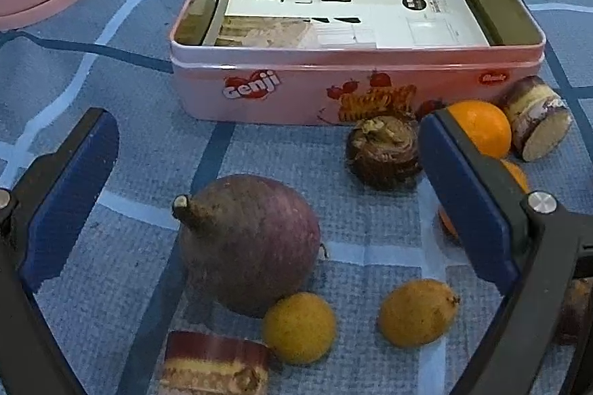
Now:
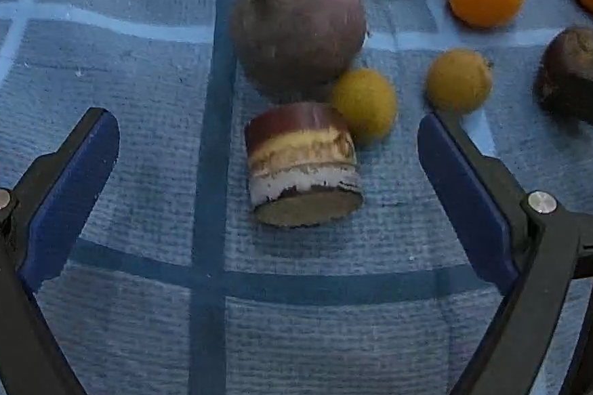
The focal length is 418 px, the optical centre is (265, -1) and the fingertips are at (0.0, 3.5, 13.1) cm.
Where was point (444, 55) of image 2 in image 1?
[407, 286]
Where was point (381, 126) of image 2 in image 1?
[308, 355]
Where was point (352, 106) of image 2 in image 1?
[279, 336]
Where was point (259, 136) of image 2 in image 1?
[174, 349]
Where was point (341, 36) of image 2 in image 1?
[275, 272]
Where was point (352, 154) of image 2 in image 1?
[255, 385]
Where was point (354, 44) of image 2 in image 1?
[295, 275]
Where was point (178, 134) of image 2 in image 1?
[121, 315]
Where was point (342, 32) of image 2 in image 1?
[276, 269]
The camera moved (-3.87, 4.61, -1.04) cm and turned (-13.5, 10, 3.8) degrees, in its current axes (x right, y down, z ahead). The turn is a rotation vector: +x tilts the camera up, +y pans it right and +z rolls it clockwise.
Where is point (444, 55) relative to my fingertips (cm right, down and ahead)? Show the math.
Match in image 1: (407, 286)
Lens distortion: too large to triangulate
Depth by eye ~ 14.9 cm
Right of the camera ~ 6.9 cm
Down from the camera ~ 2.2 cm
From the fingertips = (right, down, depth) - fingertips = (6.9, 2.2, 14.9) - (0.0, 3.5, 13.1) = (6.9, -1.3, 1.8) cm
If I closed now, would that point be between the fingertips? no
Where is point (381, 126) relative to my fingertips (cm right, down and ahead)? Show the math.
Match in image 1: (308, 355)
Lens distortion: large, but it has little effect on this depth
With the camera's turn undone = (308, 355) rotated by (13.5, -10, -3.8) degrees = (251, 209)
Shift in x = 251 - 381 = -130 px
Pixels from centre = 251 - 265 = -14 px
Depth = (focal length * move right - pixels from centre * move ahead) / shift = (418 * (-3.87) - (-14) * (-1.04)) / (-130) = (-1617.66 - 14.56) / (-130) = -1632.22 / (-130) = 12.6 cm
Right of the camera ~ 3.7 cm
Down from the camera ~ 4.1 cm
From the fingertips = (right, down, depth) - fingertips = (3.7, 4.1, 12.6) - (0.0, 3.5, 13.1) = (3.7, 0.6, -0.5) cm
If I closed now, would that point be between the fingertips? maybe
